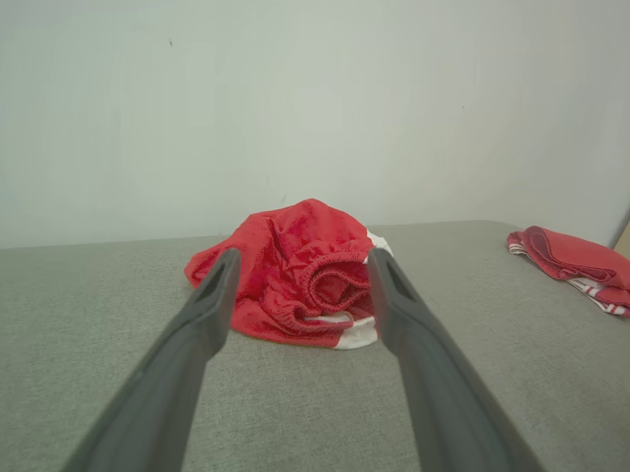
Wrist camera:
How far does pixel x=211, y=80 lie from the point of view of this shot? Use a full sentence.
From where the picture was taken, pixel x=211, y=80 is about 50.2 centimetres away.
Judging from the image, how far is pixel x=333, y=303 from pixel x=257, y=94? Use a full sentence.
Pixel x=333, y=303 and pixel x=257, y=94 sit about 41.1 centimetres from each other.
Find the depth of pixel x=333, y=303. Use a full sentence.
Looking through the camera, pixel x=333, y=303 is about 27.6 centimetres away.
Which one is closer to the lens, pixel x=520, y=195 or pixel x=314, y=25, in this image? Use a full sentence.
Of pixel x=520, y=195 and pixel x=314, y=25, the camera is closer to pixel x=314, y=25.
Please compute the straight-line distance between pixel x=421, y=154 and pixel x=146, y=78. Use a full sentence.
The Euclidean distance from pixel x=421, y=154 to pixel x=146, y=78 measures 54.4 centimetres.
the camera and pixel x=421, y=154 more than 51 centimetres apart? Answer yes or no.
Yes
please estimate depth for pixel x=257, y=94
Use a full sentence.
Seen from the camera, pixel x=257, y=94 lies at a depth of 53.5 centimetres.
